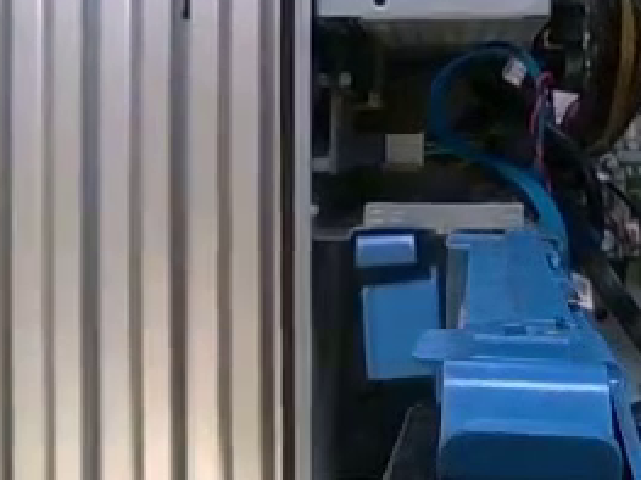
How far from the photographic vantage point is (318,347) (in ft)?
0.931

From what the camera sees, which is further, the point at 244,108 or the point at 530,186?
the point at 244,108

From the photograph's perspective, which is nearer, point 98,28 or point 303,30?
point 303,30

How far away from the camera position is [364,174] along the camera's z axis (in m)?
0.296

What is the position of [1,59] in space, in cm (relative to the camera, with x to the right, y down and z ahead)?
(-14.1, -8.1, 44.2)

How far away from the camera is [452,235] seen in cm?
24.8

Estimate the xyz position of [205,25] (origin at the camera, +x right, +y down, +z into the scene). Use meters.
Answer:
(-0.050, -0.095, 0.428)

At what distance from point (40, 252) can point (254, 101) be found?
11.6 cm

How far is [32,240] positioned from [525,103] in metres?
0.238

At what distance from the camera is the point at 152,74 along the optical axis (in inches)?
17.04

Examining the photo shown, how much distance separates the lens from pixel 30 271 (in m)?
0.446

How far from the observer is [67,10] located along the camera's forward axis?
0.434 metres

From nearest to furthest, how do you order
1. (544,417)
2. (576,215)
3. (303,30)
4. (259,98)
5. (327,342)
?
(544,417) → (303,30) → (327,342) → (576,215) → (259,98)

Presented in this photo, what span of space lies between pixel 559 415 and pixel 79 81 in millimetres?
364

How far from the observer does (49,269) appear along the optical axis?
1.472ft

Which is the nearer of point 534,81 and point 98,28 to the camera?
point 534,81

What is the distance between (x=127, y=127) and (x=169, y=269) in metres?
0.065

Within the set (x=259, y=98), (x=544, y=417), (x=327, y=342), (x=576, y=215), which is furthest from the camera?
(x=259, y=98)

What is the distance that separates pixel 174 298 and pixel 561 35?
0.204 meters

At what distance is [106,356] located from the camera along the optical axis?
0.447 meters

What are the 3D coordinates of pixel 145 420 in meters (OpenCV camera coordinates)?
(-0.076, 0.079, 0.449)

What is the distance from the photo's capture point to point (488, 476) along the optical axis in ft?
0.364

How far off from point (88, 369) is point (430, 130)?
0.682 ft
